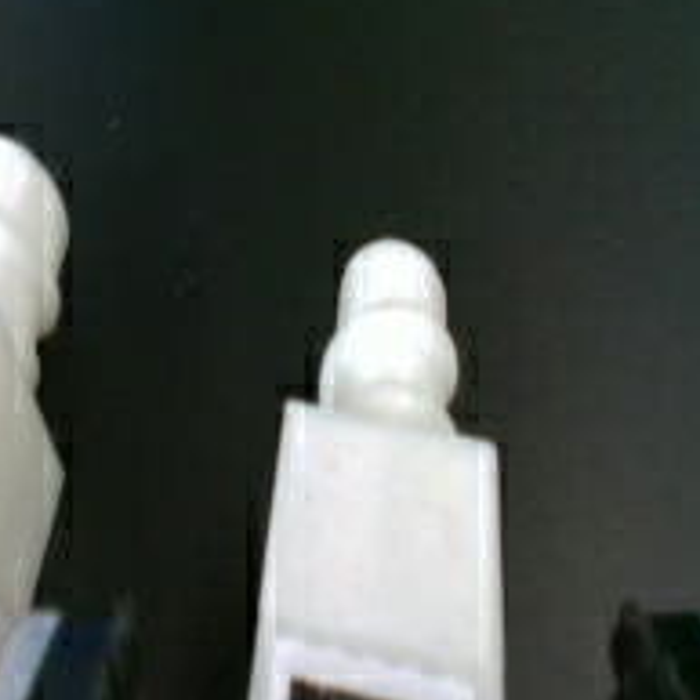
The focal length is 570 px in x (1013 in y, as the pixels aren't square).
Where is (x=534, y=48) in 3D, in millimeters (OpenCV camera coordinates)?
(51, -47, 161)

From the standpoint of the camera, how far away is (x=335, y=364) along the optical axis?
0.304 ft

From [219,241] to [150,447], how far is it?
3.3 cm

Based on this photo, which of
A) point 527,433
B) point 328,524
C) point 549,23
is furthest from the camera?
point 549,23

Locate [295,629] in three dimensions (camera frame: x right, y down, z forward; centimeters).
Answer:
(-0.6, 1.9, 6.8)

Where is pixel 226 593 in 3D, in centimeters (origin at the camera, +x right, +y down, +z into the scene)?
(-2.2, 2.5, 10.2)

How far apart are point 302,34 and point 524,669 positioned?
0.357ft

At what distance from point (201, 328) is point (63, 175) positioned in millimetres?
45

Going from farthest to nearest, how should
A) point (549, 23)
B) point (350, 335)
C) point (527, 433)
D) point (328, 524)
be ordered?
1. point (549, 23)
2. point (527, 433)
3. point (350, 335)
4. point (328, 524)

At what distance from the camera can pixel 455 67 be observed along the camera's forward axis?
15.7 centimetres

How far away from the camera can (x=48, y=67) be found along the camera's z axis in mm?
150

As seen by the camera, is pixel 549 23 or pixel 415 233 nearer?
pixel 415 233

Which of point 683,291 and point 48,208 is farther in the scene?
point 683,291

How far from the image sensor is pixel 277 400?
0.385 ft

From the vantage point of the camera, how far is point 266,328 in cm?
12.3

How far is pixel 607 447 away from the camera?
0.383 ft

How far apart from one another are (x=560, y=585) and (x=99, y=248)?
0.105 meters

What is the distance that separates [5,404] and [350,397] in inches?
2.09

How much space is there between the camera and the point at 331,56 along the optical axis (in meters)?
0.156

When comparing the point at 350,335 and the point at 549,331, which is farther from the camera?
the point at 549,331

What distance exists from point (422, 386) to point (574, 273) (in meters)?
0.061

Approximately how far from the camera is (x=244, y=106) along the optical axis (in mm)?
148

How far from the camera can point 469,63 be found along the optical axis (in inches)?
6.20
